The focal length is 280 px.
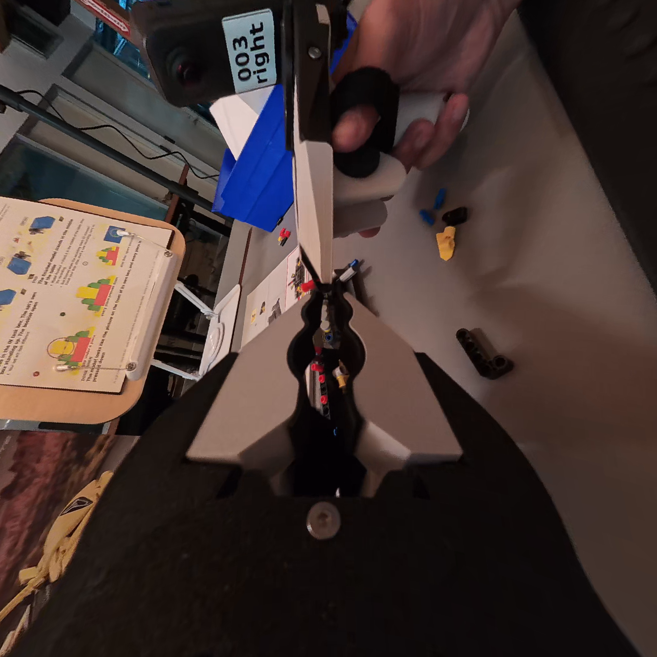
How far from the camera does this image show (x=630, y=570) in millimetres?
95

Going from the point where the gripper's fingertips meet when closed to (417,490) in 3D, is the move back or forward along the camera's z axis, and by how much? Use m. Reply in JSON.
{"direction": "back", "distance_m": 0.093}

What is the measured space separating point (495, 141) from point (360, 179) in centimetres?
11.7

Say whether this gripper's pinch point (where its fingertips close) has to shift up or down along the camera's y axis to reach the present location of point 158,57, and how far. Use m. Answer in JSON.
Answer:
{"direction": "up", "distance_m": 0.135}

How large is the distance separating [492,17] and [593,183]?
0.397 feet

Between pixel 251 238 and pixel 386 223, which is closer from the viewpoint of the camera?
pixel 386 223

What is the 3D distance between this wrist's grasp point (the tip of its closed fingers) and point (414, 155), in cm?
11.4

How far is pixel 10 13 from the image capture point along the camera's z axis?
3424mm

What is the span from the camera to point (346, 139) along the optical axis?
0.429ft

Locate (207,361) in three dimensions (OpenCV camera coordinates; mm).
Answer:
(-248, 67, 565)

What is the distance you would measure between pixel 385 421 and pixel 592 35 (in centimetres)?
21.6

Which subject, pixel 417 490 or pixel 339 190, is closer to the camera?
pixel 417 490

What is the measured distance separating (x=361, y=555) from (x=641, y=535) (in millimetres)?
119

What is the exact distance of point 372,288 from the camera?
24.2 centimetres

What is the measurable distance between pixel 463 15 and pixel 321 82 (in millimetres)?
104

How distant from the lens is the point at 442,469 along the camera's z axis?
0.203 ft

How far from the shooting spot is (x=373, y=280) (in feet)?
0.80

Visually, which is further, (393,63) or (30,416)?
(30,416)

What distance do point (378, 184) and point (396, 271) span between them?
0.09 meters

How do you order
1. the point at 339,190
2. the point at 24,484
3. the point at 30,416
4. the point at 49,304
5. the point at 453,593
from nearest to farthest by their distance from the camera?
the point at 453,593, the point at 339,190, the point at 24,484, the point at 30,416, the point at 49,304

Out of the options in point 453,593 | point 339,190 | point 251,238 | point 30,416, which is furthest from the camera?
point 251,238

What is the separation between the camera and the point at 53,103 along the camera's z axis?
3.60 meters

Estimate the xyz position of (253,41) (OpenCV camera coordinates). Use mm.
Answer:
(-45, -172, 165)

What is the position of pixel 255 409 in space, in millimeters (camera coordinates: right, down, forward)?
(-20, 22, 76)

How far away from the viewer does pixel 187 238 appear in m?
3.86

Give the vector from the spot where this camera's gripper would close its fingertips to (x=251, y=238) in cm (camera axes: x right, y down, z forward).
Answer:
(-16.6, -18.0, 44.3)

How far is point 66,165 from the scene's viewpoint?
345.7 centimetres
